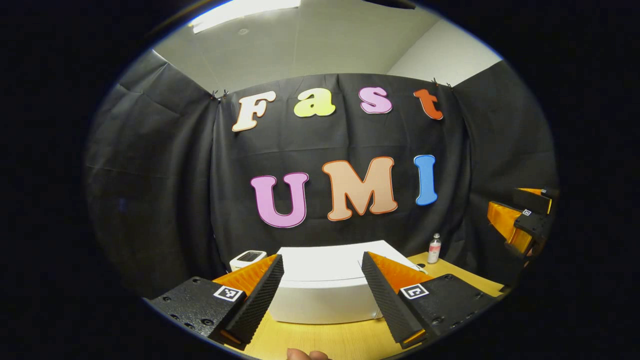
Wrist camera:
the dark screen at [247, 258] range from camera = 555 millimeters
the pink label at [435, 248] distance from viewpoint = 517 millimeters
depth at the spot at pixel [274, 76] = 1107 millimeters
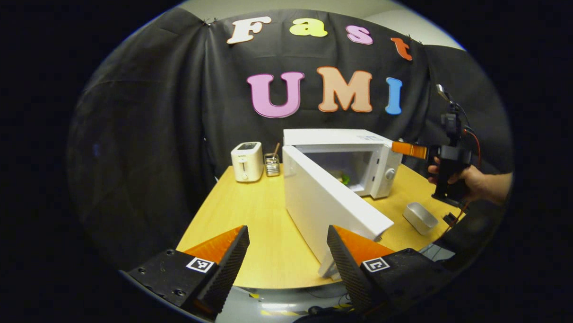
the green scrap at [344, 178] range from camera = 540 millimeters
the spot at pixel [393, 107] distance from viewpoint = 745 millimeters
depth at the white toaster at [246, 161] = 619 millimeters
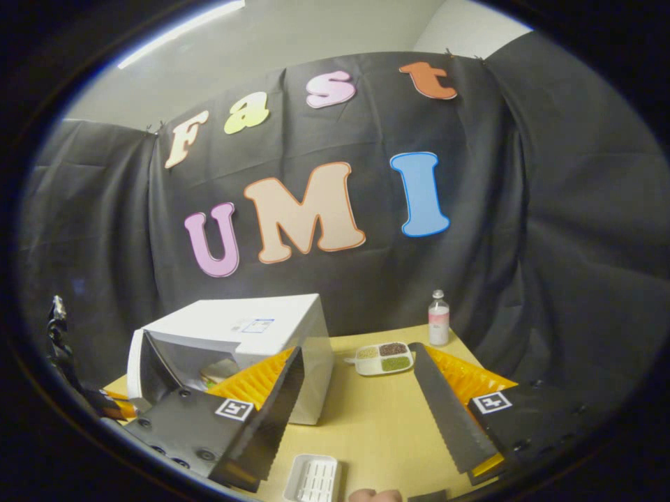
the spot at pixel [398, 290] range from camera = 744 millimeters
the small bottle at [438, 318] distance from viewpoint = 567 millimeters
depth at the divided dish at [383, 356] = 585 millimeters
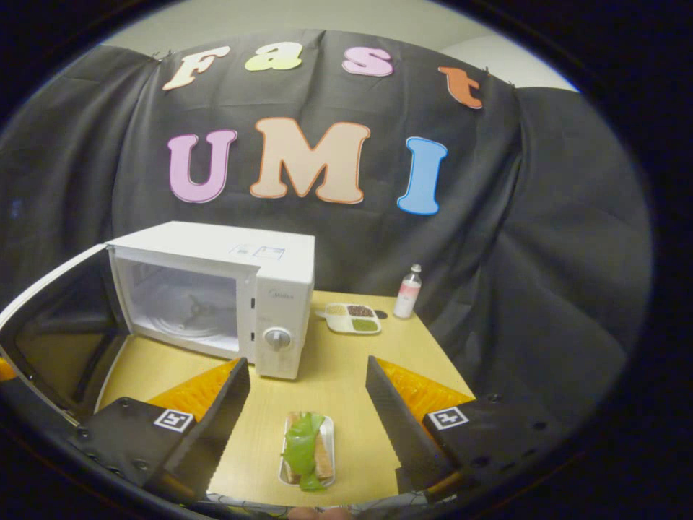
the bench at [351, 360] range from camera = 524 millimeters
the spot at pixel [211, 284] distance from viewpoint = 576 millimeters
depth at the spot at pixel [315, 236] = 798 millimeters
